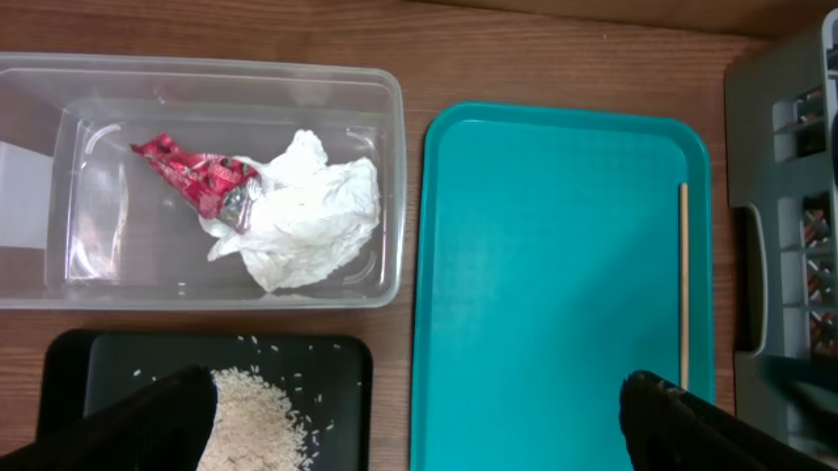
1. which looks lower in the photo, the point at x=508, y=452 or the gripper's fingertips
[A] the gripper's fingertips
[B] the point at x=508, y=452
B
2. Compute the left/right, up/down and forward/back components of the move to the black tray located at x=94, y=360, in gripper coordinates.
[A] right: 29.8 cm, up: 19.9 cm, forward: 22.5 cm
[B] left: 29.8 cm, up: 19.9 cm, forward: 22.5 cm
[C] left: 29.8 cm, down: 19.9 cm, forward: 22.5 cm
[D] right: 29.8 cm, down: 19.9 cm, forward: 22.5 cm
C
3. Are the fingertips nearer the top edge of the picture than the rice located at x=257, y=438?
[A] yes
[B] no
A
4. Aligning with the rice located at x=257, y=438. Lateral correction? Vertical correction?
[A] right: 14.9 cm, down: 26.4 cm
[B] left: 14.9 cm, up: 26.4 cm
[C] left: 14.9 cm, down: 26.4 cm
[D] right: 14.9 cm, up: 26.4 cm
C
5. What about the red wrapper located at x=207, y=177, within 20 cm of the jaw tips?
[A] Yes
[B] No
B
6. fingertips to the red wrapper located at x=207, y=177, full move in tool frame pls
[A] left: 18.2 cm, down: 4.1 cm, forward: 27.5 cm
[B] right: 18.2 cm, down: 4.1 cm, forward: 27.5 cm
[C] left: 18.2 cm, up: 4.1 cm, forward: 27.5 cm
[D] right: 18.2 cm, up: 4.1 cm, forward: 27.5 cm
A
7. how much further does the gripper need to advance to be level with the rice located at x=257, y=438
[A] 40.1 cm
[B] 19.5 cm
B
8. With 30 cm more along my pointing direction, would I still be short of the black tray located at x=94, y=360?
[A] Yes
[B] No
B
